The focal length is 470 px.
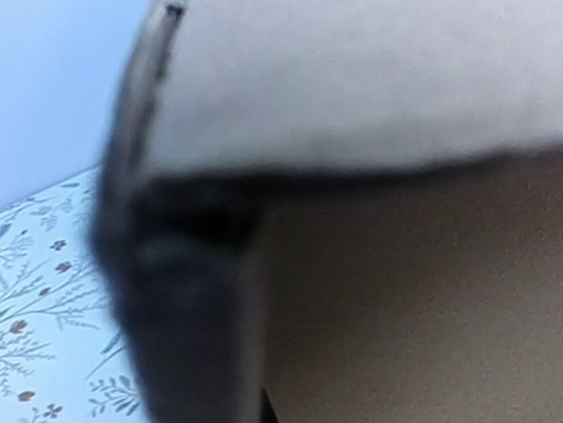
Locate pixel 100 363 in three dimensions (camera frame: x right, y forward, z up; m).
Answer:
(-0.115, 0.279, -0.101)

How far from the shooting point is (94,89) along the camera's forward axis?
513 millimetres

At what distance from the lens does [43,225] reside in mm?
437

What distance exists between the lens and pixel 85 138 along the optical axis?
52.7 centimetres

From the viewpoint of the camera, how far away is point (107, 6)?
48.5 cm

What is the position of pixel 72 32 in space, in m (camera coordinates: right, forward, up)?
(-0.238, 0.469, 0.203)

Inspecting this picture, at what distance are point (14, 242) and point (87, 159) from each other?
15.9 cm

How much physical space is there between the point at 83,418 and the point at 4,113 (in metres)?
0.369

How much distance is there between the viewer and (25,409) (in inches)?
9.70

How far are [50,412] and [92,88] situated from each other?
39.0 cm

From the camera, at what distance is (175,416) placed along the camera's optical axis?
0.062 meters

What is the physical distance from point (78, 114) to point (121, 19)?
12.6cm

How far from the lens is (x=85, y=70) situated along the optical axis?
0.497 metres

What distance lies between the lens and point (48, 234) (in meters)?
0.423

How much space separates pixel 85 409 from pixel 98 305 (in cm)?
9.7

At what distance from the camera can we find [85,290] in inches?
13.55

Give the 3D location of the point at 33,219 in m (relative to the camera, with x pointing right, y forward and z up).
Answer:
(-0.262, 0.450, -0.012)
